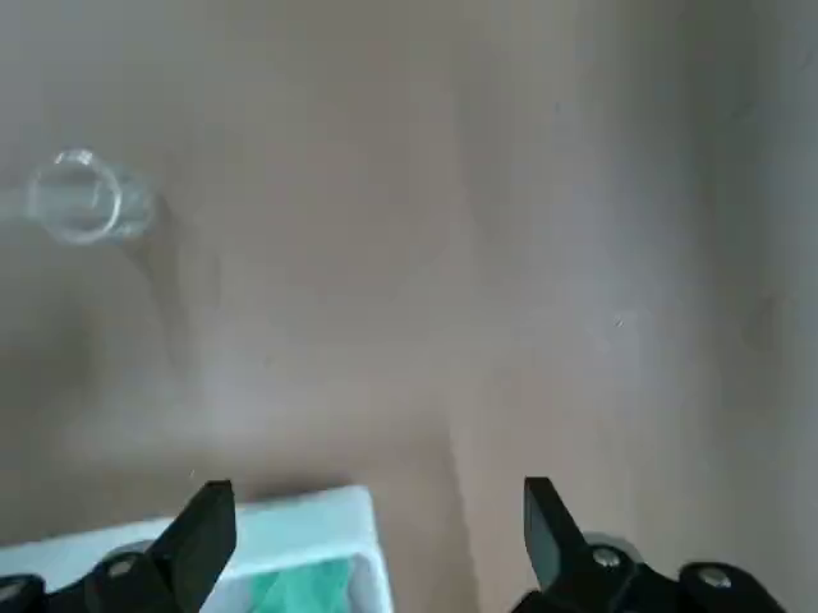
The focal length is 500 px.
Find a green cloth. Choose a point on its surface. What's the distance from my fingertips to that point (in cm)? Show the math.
Where the fingertips would meet: pixel (383, 481), depth ≈ 15.6 cm
Green cloth: pixel (313, 588), depth ≈ 35.6 cm
Ahead = object depth - fingertip depth = 35.6 - 15.6 = 20.0 cm
Right of the fingertips ≈ -6.2 cm
Down from the fingertips ≈ 14.8 cm
Total distance = √(ahead² + right² + down²) = √(20.0² + (-6.2)² + 14.8²) = 25.6 cm
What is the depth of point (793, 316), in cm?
39.4
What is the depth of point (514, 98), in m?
0.349
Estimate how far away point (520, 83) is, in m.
0.348
